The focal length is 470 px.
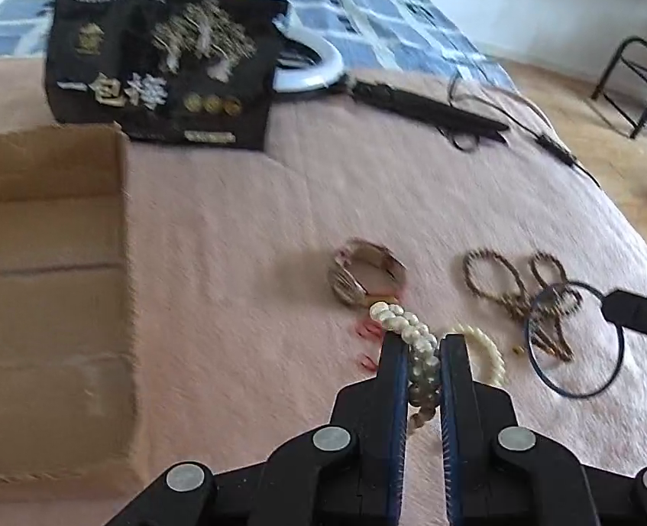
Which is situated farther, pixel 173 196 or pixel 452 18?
pixel 452 18

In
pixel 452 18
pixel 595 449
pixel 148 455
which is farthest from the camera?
pixel 452 18

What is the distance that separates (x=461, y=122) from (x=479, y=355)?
340 millimetres

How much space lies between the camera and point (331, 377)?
12.12 inches

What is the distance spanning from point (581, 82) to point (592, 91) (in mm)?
91

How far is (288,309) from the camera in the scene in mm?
339

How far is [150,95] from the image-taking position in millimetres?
403

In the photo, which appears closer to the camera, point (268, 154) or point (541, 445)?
point (541, 445)

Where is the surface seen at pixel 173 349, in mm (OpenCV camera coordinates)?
(-101, 57, 297)

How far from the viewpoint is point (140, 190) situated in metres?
0.388

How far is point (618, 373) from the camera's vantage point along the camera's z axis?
349mm

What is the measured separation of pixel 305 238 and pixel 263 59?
0.170 metres

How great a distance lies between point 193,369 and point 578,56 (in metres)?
2.281

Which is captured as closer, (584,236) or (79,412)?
(79,412)

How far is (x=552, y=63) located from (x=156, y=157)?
2080 millimetres

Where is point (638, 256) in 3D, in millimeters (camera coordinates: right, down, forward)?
(376, -2, 476)

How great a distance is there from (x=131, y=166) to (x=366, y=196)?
8.88 inches

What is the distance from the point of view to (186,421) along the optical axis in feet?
0.875

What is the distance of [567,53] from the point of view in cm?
184.3

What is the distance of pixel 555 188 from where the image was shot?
1.748 ft

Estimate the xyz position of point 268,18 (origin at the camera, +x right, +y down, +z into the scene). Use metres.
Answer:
(-0.058, -0.215, 0.382)

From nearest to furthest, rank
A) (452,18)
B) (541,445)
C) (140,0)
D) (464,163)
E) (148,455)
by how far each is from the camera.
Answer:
(541,445), (148,455), (140,0), (464,163), (452,18)

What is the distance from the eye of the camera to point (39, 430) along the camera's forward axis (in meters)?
0.232
